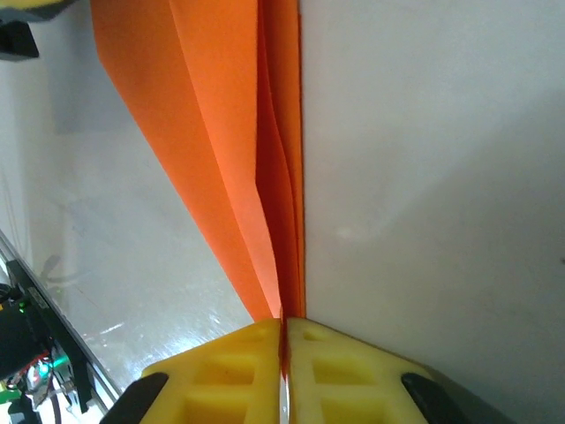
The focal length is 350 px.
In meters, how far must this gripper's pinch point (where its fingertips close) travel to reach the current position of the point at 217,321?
0.04

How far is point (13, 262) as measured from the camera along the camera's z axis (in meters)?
0.40

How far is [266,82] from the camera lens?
7.3 cm

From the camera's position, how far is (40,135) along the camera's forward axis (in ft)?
0.69

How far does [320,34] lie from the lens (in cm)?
6.7

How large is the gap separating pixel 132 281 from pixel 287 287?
108mm

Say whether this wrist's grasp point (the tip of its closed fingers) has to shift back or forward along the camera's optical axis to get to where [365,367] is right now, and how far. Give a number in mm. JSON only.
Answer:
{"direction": "back", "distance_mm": 25}

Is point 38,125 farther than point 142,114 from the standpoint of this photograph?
Yes

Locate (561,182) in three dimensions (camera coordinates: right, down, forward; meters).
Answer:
(0.039, -0.004, 0.047)

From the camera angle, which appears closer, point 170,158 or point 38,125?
point 170,158

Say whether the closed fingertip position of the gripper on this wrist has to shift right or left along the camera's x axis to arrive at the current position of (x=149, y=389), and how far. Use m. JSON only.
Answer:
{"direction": "left", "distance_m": 0.024}

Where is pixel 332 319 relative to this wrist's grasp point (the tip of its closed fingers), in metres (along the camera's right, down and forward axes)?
(0.011, -0.008, -0.011)

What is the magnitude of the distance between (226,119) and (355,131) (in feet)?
0.11

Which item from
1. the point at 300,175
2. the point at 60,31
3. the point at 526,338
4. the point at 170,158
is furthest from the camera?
the point at 60,31

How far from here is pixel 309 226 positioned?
0.265 ft

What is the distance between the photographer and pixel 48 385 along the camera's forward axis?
0.32 metres

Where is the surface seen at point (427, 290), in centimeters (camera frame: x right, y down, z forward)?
(2.8, 1.5, 6.5)

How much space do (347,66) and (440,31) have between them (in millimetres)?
17

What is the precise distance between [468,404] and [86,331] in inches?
10.45

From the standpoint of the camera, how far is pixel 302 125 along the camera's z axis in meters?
0.07

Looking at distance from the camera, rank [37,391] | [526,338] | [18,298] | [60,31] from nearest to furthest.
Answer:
[526,338]
[60,31]
[37,391]
[18,298]

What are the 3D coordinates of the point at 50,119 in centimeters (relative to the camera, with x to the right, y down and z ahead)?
(-12.6, -5.1, 18.9)

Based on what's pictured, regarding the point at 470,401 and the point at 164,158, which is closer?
the point at 470,401

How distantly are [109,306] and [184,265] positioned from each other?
105 millimetres

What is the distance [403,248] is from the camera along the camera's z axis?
6.6 cm

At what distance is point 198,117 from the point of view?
0.10 m

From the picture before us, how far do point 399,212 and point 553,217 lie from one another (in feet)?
0.08
